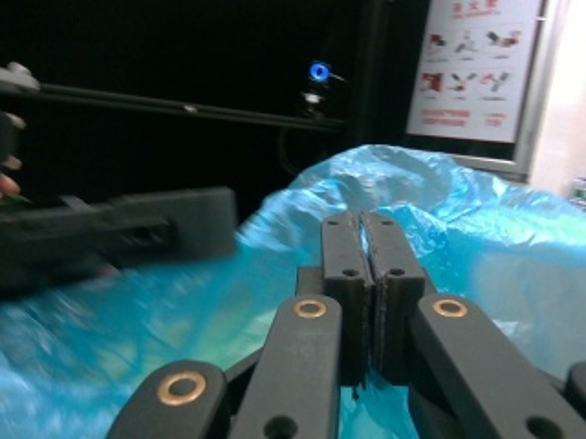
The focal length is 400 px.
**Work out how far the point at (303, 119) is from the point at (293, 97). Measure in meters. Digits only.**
0.09

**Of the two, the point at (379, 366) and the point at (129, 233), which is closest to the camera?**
point at (379, 366)

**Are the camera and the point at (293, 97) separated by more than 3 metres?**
no

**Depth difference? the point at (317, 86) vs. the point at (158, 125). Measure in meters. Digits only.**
0.26

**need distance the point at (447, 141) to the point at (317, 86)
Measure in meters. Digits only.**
0.57

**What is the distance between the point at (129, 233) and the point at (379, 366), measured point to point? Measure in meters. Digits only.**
0.10

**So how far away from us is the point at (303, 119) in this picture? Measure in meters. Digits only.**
1.54

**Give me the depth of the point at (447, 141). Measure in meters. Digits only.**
1.58

